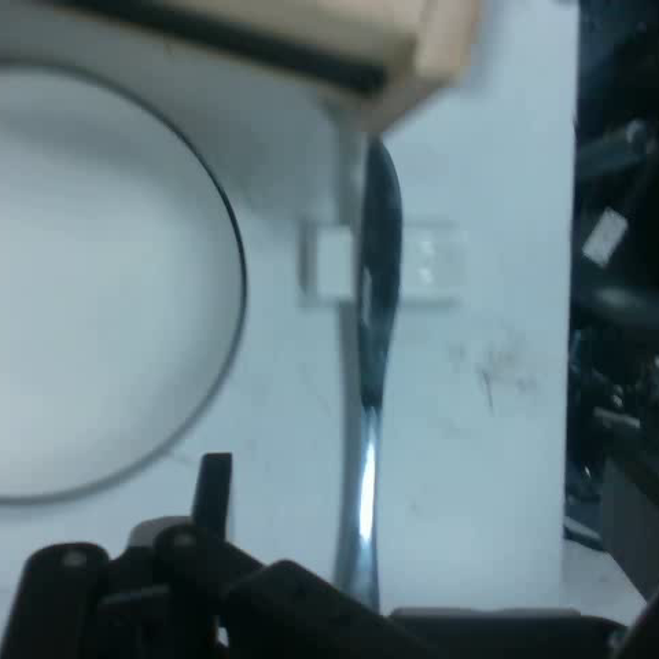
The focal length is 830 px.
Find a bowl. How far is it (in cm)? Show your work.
Position in the image: (14, 275)
Edges: (39, 66), (39, 500)
Size in the image = 500 - 66 = 434 px
True size ~ 17.9 cm
Depth = focal length * true size / size in the image = 830 * 17.9 / 434 = 34.2 cm
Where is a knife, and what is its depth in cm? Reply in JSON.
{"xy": [372, 386], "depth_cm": 37.5}
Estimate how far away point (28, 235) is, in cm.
35.3
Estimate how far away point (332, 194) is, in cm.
37.2
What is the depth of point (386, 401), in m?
0.381
